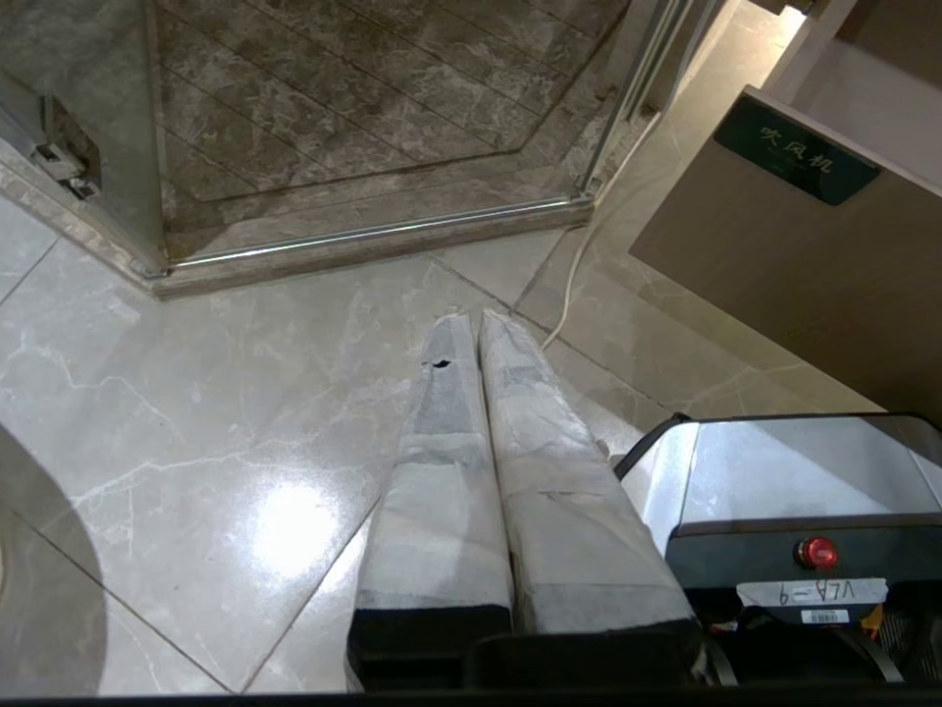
Camera distance of the small black plate, in cm? Roughly is fine. Answer in a sentence.
Answer: The small black plate lies at roughly 41 centimetres from the camera.
What is the longest measurement of the small black plate, in cm? Roughly is fine. Answer in a sentence.
Answer: The longest side of the small black plate is approximately 10 centimetres.
